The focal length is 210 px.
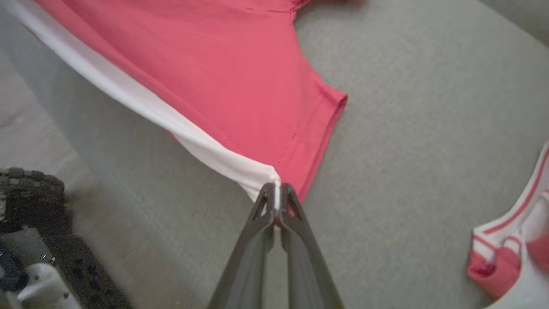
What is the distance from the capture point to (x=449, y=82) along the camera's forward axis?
20.7 centimetres

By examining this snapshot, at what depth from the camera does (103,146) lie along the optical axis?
17.1cm

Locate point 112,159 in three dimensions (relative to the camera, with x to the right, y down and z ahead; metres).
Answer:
(-0.132, -0.010, 0.170)

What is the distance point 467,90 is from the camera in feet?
0.69

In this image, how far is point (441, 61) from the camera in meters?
0.21

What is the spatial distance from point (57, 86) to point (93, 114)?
4.9 centimetres

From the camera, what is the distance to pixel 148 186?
16.7 centimetres

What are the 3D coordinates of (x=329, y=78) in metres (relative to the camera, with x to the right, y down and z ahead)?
(0.049, -0.083, 0.187)

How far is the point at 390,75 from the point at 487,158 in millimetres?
118

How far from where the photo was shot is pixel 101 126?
0.569 ft

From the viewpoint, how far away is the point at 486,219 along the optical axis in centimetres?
17.2

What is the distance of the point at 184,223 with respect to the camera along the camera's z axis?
16.4 centimetres

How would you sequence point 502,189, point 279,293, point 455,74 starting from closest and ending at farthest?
point 279,293
point 502,189
point 455,74

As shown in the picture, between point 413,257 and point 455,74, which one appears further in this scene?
point 455,74

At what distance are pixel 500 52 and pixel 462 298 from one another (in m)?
0.29

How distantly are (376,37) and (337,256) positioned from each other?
0.691 ft

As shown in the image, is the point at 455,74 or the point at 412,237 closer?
the point at 412,237

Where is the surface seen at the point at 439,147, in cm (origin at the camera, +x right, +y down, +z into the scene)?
(14.6, -2.1, 18.5)

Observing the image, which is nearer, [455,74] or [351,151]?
[351,151]

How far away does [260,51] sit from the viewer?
0.20 metres

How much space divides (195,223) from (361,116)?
0.536 ft

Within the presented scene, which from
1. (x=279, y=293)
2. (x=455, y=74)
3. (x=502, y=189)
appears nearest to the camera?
(x=279, y=293)

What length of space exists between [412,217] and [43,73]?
34.5 cm
